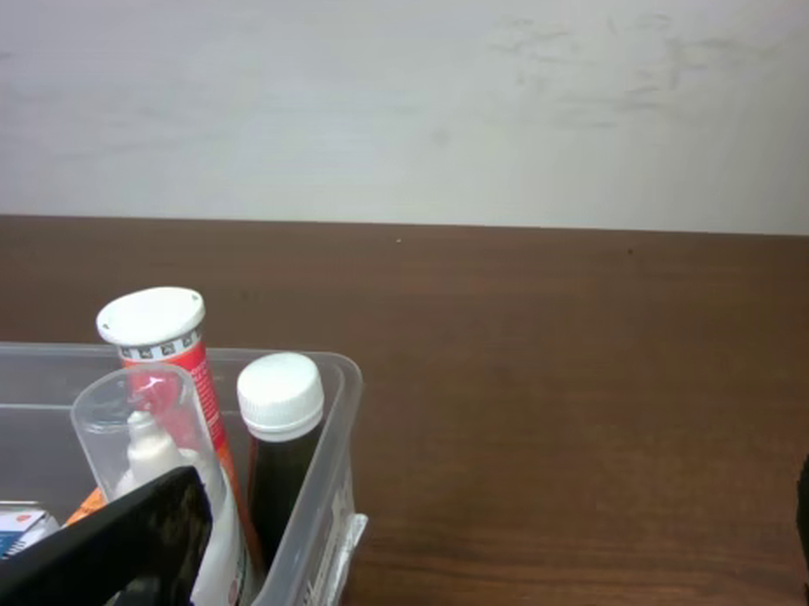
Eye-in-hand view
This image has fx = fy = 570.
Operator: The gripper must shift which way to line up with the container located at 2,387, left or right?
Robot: Left
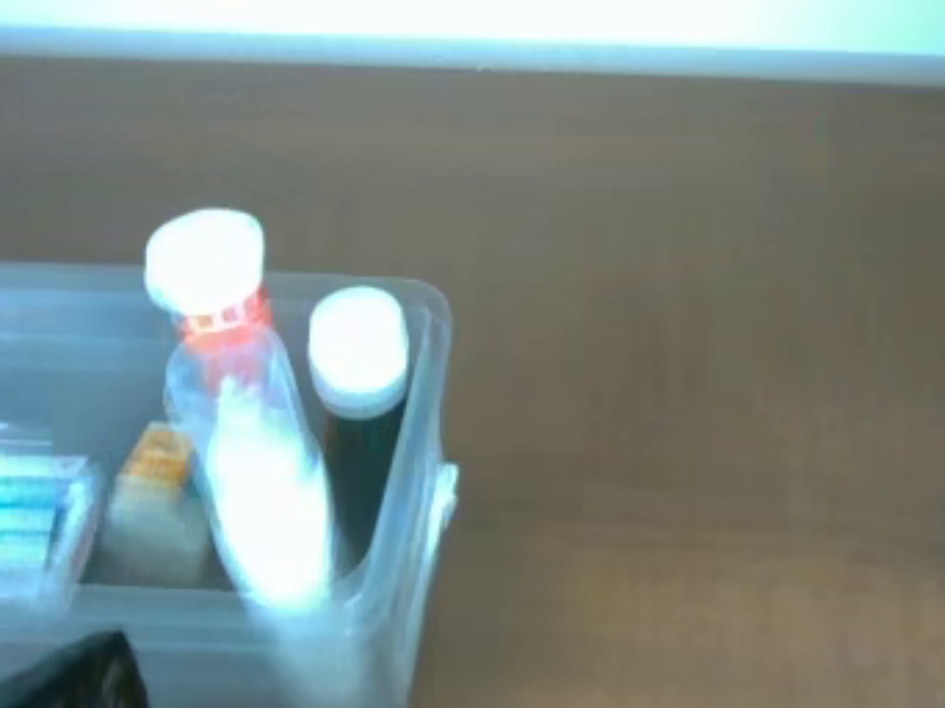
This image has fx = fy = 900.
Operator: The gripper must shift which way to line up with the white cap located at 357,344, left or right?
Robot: Left
